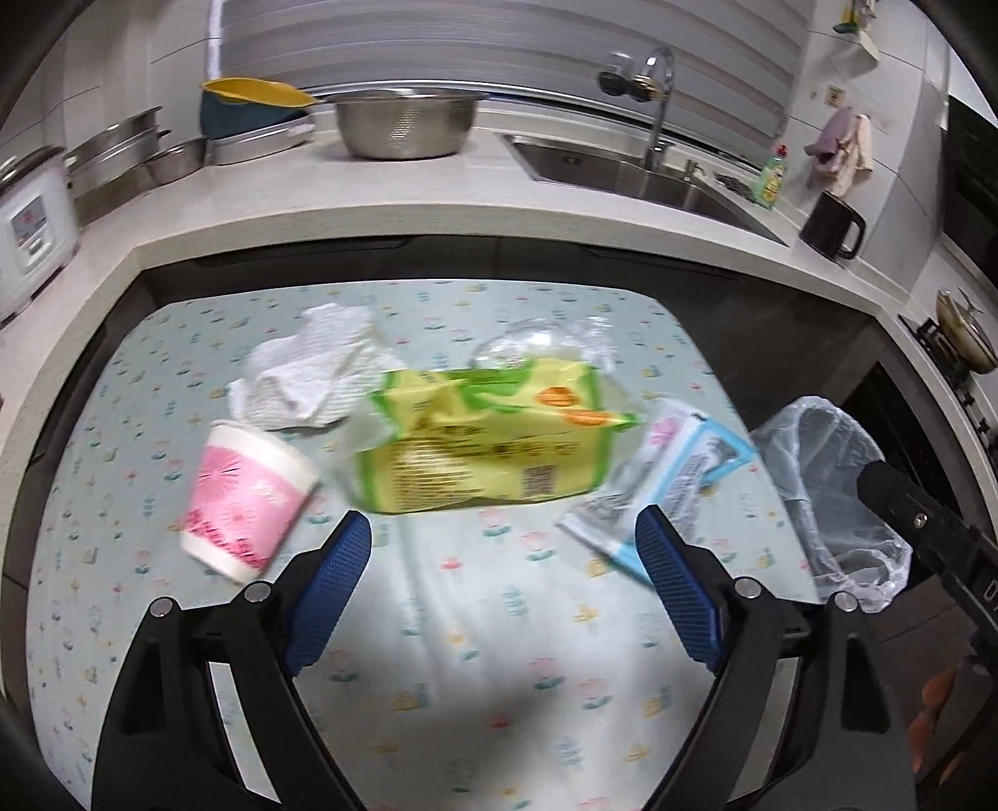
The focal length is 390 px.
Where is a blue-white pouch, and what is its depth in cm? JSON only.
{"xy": [674, 480], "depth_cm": 20.0}
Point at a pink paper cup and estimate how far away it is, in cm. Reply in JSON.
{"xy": [246, 498], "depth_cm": 17.3}
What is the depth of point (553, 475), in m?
0.234
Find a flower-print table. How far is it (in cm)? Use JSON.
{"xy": [474, 624], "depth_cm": 18.7}
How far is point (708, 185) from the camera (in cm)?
80.2
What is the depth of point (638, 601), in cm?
20.3
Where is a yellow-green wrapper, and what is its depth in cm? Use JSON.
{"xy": [487, 448], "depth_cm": 22.5}
